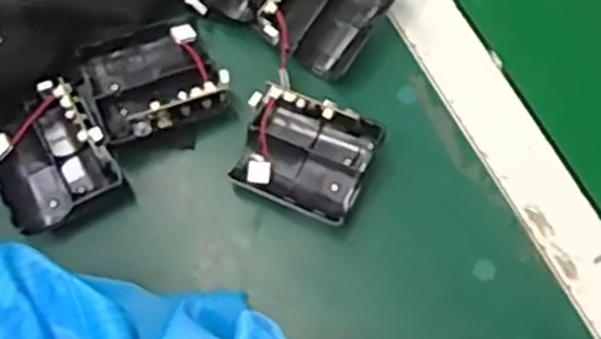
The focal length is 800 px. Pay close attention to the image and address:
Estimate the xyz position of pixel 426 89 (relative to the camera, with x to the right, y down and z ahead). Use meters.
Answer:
(0.081, -0.052, 0.515)

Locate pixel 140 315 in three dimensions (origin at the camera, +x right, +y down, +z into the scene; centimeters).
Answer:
(-8.4, 7.7, 42.7)

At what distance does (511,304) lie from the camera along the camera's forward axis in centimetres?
47.3

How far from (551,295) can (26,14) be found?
1.155 ft

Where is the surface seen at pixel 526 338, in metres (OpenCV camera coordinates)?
(0.131, 0.098, 0.467)

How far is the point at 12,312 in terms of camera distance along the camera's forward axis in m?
0.366

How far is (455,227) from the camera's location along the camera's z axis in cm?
49.0

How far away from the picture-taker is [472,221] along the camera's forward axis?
1.607 ft

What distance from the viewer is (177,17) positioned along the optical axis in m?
0.512

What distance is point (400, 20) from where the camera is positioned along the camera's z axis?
1.723 ft

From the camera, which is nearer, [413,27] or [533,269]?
[533,269]

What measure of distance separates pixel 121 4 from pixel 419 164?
0.683 ft

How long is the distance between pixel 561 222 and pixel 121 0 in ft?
0.985

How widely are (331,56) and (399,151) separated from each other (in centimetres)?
7.5

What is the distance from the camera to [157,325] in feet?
1.392

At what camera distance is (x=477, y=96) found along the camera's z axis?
51.7cm

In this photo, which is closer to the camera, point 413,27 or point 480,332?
point 480,332

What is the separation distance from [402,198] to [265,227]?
0.087m

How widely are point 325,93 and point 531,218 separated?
0.488 feet

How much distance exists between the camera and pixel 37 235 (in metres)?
0.484
